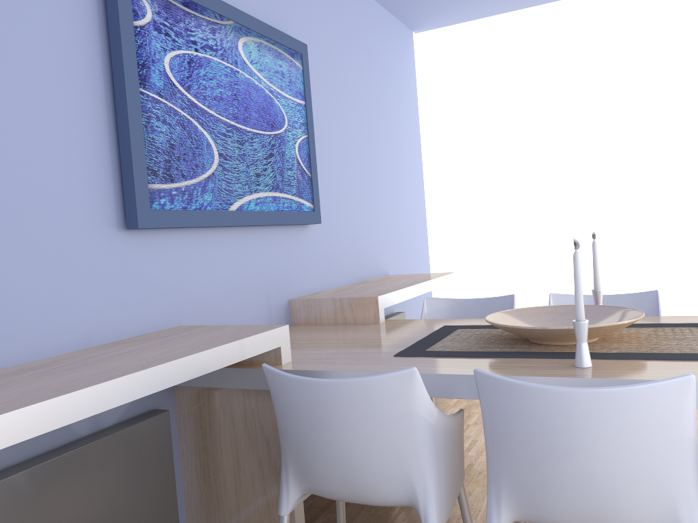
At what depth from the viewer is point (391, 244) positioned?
4.12m

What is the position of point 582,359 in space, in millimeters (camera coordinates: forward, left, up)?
(1603, -619, -259)

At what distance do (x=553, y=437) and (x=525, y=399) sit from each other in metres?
0.10

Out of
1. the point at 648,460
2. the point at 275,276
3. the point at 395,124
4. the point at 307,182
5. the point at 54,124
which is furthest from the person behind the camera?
the point at 395,124

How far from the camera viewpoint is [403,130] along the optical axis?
4.46 meters

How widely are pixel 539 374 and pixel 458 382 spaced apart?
213 mm

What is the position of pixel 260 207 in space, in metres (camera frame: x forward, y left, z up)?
(2.59, 0.38, 0.23)

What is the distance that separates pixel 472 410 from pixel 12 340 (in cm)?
274

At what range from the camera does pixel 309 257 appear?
309 cm

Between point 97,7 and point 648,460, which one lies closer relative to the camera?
point 648,460

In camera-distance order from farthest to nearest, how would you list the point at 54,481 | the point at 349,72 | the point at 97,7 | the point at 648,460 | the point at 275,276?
the point at 349,72 > the point at 275,276 > the point at 97,7 > the point at 54,481 > the point at 648,460

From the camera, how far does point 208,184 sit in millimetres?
2276

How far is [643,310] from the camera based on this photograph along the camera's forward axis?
8.40 ft

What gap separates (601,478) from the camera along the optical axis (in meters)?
1.25

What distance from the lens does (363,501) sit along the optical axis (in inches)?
61.4

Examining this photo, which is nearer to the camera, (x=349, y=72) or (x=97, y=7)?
(x=97, y=7)

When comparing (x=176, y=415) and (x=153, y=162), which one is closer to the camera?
(x=153, y=162)

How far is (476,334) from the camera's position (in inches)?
87.1

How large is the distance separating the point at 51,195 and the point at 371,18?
2868 mm

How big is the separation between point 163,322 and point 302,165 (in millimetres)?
1143

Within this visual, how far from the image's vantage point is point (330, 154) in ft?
11.0

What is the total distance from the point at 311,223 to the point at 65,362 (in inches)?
61.5

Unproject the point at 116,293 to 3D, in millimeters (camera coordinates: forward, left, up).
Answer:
(1939, 745, -102)
